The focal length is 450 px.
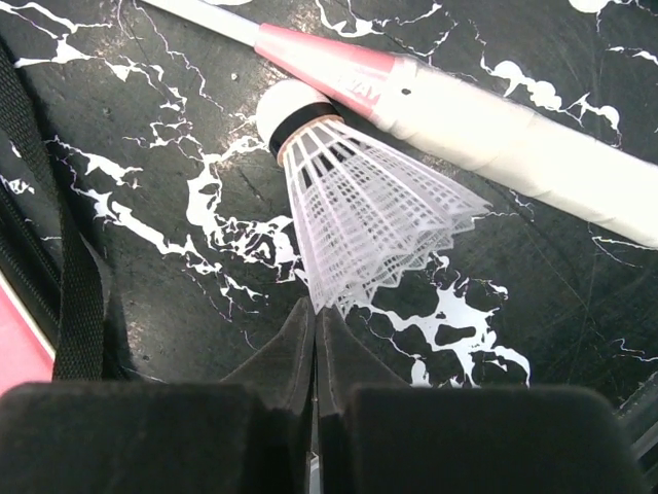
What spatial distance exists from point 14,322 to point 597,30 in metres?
0.248

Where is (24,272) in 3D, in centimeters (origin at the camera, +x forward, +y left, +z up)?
(17.4, 12.2, -1.0)

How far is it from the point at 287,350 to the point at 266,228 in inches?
3.49

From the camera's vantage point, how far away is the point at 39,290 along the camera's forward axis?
6.96 inches

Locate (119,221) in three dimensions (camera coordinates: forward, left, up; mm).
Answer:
(178, 85, 10)

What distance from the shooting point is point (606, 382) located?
20.1 cm

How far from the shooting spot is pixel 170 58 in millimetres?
160

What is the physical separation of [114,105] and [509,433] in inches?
6.92

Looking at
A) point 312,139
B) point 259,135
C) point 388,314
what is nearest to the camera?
point 312,139

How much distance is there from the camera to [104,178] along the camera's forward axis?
17.3 centimetres

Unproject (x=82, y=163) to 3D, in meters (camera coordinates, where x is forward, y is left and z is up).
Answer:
(0.171, 0.096, 0.033)

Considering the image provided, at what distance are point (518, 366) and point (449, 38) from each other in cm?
14.0

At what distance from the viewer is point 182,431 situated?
3.1cm

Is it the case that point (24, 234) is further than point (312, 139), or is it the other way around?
point (24, 234)

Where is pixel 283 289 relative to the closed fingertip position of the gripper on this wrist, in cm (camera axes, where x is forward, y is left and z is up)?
(3.8, 1.5, 0.4)

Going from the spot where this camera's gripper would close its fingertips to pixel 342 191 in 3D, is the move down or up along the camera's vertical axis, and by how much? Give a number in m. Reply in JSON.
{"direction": "up", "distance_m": 0.040}

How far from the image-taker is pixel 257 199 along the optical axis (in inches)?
6.91

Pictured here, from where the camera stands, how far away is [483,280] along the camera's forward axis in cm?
18.6

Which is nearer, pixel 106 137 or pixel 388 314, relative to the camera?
pixel 106 137

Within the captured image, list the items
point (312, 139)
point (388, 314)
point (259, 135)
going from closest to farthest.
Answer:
point (312, 139) < point (259, 135) < point (388, 314)

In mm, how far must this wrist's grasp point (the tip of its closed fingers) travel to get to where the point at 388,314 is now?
51

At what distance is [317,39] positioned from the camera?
5.45 inches

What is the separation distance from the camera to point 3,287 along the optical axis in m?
0.173

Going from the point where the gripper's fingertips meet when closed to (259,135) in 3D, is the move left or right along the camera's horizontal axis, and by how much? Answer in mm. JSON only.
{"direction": "left", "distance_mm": 22}

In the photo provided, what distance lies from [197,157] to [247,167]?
0.76 inches

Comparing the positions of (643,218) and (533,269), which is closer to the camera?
(643,218)

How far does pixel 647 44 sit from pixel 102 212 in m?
0.214
